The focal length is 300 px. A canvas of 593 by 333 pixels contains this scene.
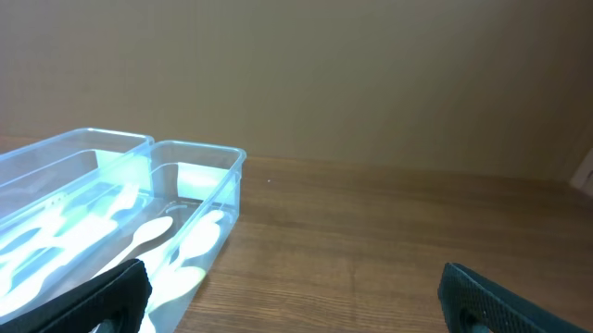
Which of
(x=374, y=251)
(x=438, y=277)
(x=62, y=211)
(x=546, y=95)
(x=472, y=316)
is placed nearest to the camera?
(x=472, y=316)

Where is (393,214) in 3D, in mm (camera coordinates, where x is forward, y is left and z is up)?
(474, -157, -77)

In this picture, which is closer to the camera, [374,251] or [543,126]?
[374,251]

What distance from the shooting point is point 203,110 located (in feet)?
1.986

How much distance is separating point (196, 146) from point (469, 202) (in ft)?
1.521

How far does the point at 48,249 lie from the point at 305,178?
0.380 metres

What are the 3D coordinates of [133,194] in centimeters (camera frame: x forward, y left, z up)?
(40.2, 21.5, -3.9)

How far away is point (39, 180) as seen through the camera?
393mm

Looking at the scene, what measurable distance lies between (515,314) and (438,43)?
1.833 feet

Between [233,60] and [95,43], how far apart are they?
0.261 meters

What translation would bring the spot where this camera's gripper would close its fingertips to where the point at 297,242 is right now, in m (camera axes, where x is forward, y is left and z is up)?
(0.302, -0.006, -0.067)

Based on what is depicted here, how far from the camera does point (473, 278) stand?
0.079 metres

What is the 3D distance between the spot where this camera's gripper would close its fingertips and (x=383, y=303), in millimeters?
267

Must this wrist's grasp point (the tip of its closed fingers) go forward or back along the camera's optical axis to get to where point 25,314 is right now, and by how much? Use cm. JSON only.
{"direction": "back", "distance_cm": 3.4}

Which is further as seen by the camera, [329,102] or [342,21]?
[329,102]

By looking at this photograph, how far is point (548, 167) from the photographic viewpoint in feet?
2.010

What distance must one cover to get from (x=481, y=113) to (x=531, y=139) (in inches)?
4.77

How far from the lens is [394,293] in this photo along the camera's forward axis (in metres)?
0.330

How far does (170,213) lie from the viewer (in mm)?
436

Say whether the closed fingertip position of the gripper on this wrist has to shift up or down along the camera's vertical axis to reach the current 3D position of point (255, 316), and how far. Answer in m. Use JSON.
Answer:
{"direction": "down", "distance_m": 0.114}

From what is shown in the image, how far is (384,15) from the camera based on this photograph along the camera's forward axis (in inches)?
19.95

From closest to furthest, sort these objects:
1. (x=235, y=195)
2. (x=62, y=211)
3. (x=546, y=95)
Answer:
(x=62, y=211)
(x=235, y=195)
(x=546, y=95)

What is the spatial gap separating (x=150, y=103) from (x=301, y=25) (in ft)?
1.103

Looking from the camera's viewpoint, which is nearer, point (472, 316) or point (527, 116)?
point (472, 316)

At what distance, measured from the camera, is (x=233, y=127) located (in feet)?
2.027

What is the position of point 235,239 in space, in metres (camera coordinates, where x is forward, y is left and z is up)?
(0.397, 0.076, -0.097)

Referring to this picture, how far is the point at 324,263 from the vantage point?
0.366 metres
